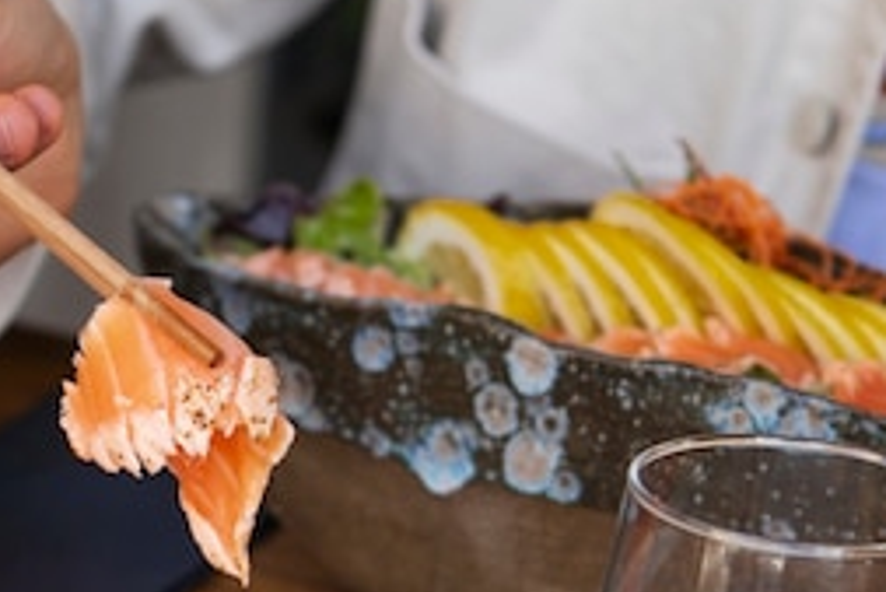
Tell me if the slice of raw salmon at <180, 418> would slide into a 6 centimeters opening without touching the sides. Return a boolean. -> True
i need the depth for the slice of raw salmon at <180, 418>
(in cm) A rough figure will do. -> 72 centimeters
